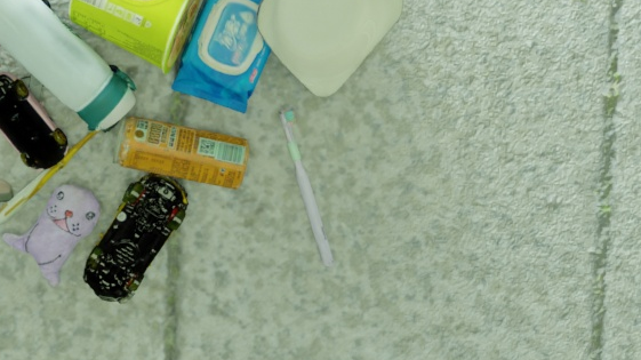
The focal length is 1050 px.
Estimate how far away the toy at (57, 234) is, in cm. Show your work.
Edges: (93, 192), (32, 258)
Physical span across the view ≈ 10.0 cm
Span in the image = √((93 − 32)² + (258 − 192)²) = 90 px
Distance = focal length × physical span ÷ span in the image = 1050 × 10.0 ÷ 90 = 116.7 cm
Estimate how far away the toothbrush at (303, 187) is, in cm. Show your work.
Edges: (284, 110), (328, 266)
Physical span across the view ≈ 18.5 cm
Span in the image = √((328 − 284)² + (266 − 110)²) = 162 px
Distance = focal length × physical span ÷ span in the image = 1050 × 18.5 ÷ 162 = 119.9 cm
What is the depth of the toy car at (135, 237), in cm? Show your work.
Edges: (169, 177), (100, 298)
Physical span across the view ≈ 15.7 cm
Span in the image = √((169 − 100)² + (298 − 177)²) = 139 px
Distance = focal length × physical span ÷ span in the image = 1050 × 15.7 ÷ 139 = 118.6 cm
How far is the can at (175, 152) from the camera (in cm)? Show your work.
Edges: (122, 139), (247, 165)
Physical span across the view ≈ 14.2 cm
Span in the image = √((247 − 122)² + (165 − 139)²) = 128 px
Distance = focal length × physical span ÷ span in the image = 1050 × 14.2 ÷ 128 = 116.5 cm
